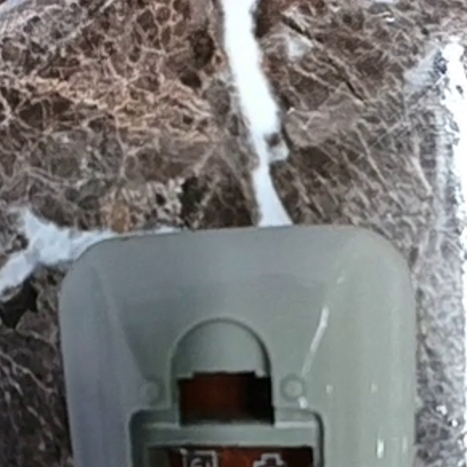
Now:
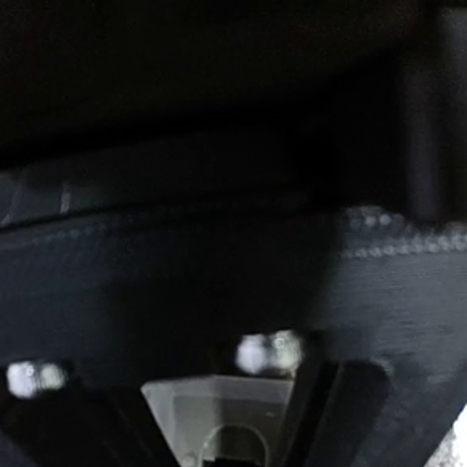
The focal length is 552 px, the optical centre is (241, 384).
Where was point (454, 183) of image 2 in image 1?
moved
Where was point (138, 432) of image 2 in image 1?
out of view
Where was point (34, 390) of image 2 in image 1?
out of view
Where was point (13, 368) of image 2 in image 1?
out of view
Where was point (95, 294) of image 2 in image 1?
out of view
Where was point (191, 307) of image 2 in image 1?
out of view
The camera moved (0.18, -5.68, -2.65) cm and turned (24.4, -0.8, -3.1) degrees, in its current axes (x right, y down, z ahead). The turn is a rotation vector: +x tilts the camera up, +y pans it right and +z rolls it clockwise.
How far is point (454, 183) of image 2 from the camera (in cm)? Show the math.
Same point in image 1: it moved, so can't triangulate
Depth by eye ≈ 2.2 cm
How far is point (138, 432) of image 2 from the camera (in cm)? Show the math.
Same point in image 1: out of view, so can't triangulate
Depth by eye ≈ 7.9 cm
